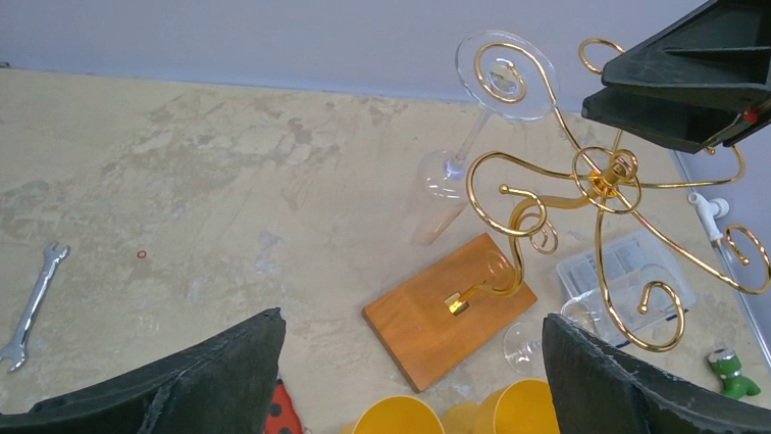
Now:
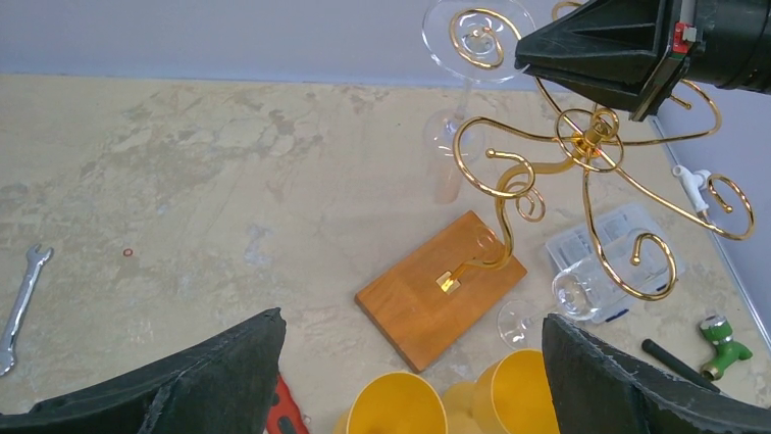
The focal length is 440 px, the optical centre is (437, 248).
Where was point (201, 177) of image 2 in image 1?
[217, 182]
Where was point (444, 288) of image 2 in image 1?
[452, 309]
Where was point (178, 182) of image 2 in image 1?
[195, 186]
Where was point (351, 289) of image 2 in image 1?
[359, 303]
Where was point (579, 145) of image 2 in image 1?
[596, 184]
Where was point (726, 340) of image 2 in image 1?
[734, 375]
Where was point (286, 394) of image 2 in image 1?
[287, 405]
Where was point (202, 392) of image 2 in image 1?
on the gripper
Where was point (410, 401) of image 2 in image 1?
[412, 424]
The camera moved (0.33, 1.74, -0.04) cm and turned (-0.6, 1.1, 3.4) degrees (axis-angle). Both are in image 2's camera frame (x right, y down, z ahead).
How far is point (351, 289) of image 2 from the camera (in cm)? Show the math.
Same point in image 1: (359, 303)
Lens distortion: small
With the camera's turn undone = (359, 303) rotated by (0.6, -1.1, -3.4) degrees = (354, 303)
Shift in y = 303 − 289 = 14 px
Pixels from centre = 303 − 248 = 55 px
Depth = (focal length × move down − pixels from centre × move ahead) ÷ shift = (440 × 1.74 − 55 × (-0.04)) ÷ 14 = (765.6 − (-2.2)) ÷ 14 = 767.8 ÷ 14 = 54.8 cm
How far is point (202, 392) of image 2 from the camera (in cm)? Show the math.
Same point in image 1: it moves with the camera, so can't triangulate
Estimated depth ≈ 9.3 cm
